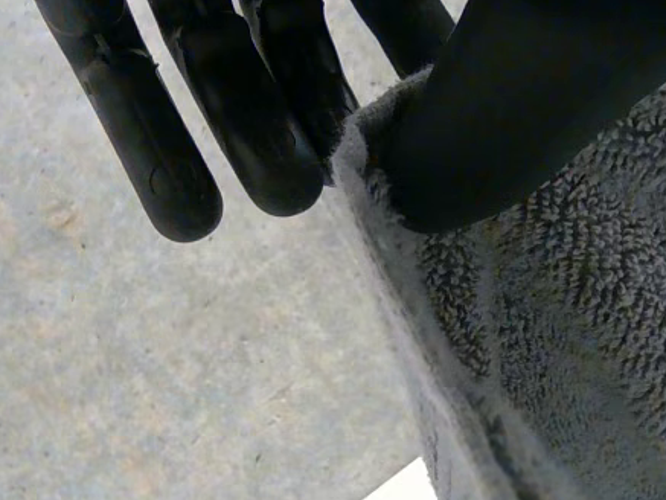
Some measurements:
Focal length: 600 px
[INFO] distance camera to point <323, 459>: 64 centimetres
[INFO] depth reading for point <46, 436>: 58 centimetres
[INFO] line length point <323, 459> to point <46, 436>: 27 centimetres
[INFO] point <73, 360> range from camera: 59 centimetres
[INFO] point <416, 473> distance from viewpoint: 63 centimetres
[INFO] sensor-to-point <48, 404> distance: 58 centimetres
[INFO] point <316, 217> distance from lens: 65 centimetres
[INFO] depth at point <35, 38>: 60 centimetres
